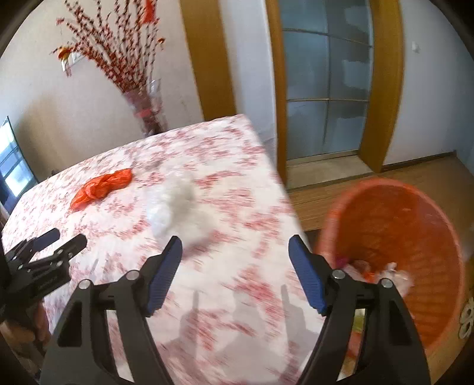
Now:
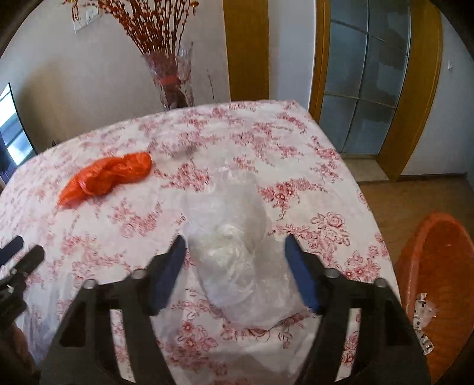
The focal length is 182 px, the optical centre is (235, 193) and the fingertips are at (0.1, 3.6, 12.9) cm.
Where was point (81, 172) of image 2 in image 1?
[86, 184]
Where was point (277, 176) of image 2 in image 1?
[209, 171]
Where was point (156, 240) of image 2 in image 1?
[133, 216]
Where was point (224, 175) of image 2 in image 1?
[171, 173]
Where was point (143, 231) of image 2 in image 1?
[126, 213]
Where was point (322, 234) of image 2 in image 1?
[231, 201]
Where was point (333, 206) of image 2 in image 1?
[245, 184]
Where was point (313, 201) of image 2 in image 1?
[230, 182]
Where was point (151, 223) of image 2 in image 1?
[131, 208]
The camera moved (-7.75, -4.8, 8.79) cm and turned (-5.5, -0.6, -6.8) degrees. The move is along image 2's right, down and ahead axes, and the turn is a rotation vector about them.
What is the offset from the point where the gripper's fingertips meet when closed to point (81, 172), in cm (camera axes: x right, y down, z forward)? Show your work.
Match in image 1: (86, 184)
Lens distortion: too large to triangulate
Estimated depth ≈ 16.7 cm
Right of the camera ≈ -19.4 cm
Down from the camera ≈ -2.6 cm
Offset = (right, down, depth) - fingertips = (-19.4, -2.6, 16.7) - (0.1, 3.6, 12.9) = (-19.5, -6.2, 3.8) cm
Between the fingers? no
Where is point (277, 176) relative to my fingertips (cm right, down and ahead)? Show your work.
Match in image 1: (209, 171)
Lens distortion: small
With the camera's turn undone = (209, 171) rotated by (5.5, 0.6, 6.8) degrees = (214, 150)
Shift in x = 214 - 277 = -63 px
Pixels from centre = 214 - 235 = -21 px
Depth = (focal length × move right - pixels from centre × move ahead) / shift = (182 × (-7.75) - (-21) × 8.79) / (-63) = (-1410.5 - (-184.59)) / (-63) = -1225.91 / (-63) = 19.5 cm
Right of the camera = (x - centre x) × depth / focal length = (277 - 235) × 19.5 / 182 = 4.5 cm
Down from the camera = (y - centre y) × depth / focal length = (176 - 193) × 19.5 / 182 = -1.8 cm
Offset = (right, down, depth) - fingertips = (4.5, -1.8, 19.5) - (0.1, 3.6, 12.9) = (4.4, -5.4, 6.6) cm
Between the fingers? no
